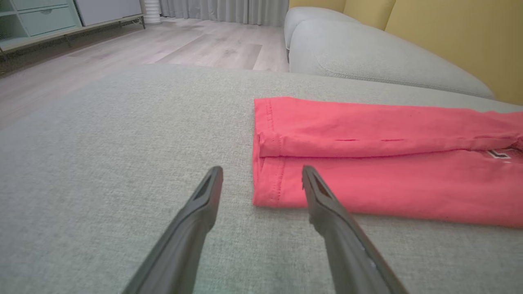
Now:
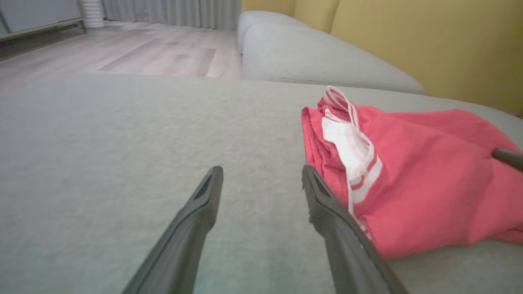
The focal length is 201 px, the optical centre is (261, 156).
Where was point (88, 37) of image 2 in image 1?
[146, 32]
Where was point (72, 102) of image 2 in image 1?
[159, 85]
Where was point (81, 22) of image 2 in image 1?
[141, 17]
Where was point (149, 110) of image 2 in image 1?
[226, 96]
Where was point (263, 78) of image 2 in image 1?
[316, 74]
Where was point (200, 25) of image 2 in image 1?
[247, 21]
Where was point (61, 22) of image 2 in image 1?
[125, 17]
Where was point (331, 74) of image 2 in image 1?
[389, 72]
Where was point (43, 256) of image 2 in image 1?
[159, 207]
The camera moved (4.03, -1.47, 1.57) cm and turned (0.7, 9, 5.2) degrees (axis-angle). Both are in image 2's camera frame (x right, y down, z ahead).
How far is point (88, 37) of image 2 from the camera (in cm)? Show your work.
In image 1: (146, 32)
Lens distortion: too large to triangulate
Depth: about 194.7 cm
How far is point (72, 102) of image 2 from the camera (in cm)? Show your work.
In image 1: (159, 85)
Lens distortion: too large to triangulate
Depth: about 24.1 cm
